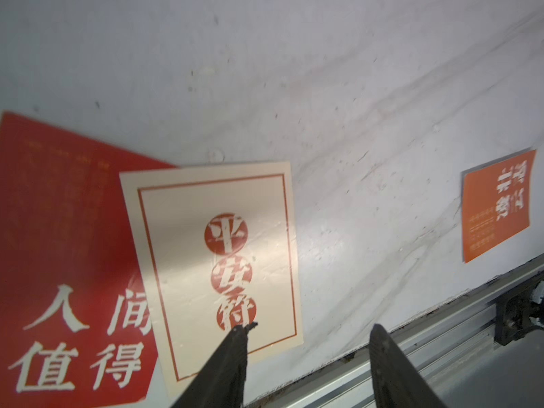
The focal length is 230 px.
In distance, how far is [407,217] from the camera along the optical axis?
20.8 centimetres

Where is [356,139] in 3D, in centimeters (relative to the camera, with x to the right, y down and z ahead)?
(7.0, -4.9, 17.9)

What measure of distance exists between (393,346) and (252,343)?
0.13 metres

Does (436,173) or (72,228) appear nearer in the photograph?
(72,228)

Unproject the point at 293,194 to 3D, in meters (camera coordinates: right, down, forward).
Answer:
(0.017, -0.006, 0.170)

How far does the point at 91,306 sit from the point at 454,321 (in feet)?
1.16

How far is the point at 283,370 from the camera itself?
0.625ft

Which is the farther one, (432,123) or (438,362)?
(438,362)

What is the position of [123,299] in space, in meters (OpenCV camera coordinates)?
(-0.086, 0.053, 0.147)

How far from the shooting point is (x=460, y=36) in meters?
0.20

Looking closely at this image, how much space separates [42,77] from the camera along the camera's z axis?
0.406ft

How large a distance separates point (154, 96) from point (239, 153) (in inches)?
2.13

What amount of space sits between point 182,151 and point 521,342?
533 mm

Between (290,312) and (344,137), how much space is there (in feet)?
0.45

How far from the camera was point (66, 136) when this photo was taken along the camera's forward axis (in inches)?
5.07

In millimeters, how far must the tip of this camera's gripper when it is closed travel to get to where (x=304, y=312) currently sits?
102

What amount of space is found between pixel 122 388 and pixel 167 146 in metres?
0.14

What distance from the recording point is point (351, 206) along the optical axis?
18.7 cm

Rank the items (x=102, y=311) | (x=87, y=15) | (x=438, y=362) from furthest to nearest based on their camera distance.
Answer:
(x=438, y=362) > (x=102, y=311) > (x=87, y=15)

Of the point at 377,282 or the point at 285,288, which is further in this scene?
the point at 377,282

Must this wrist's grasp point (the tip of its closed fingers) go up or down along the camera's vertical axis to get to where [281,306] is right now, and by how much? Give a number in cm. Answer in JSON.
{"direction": "down", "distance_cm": 2.5}

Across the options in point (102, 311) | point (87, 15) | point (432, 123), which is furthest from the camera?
point (432, 123)

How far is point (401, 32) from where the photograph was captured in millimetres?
177

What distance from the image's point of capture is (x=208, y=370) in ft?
0.24

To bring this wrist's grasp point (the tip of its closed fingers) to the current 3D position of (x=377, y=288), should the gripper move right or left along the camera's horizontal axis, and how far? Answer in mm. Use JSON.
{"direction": "right", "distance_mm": 90}

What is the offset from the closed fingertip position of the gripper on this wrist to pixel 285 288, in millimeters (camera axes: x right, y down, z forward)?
(-1, 12, 85)

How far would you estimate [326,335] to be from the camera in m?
0.20
